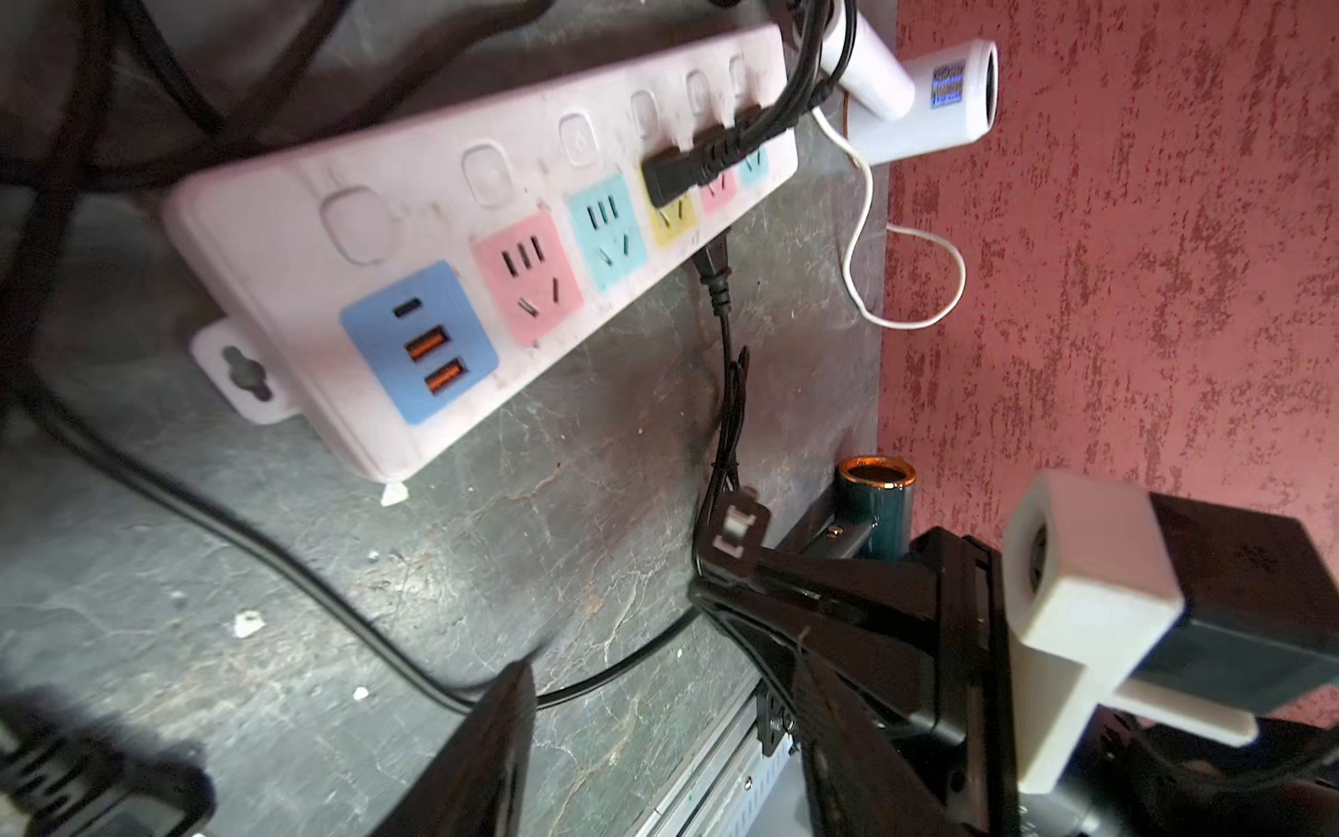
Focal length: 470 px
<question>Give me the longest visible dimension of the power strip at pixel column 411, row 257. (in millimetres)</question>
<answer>235 mm</answer>
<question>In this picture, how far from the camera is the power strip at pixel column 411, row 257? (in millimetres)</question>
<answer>129 mm</answer>
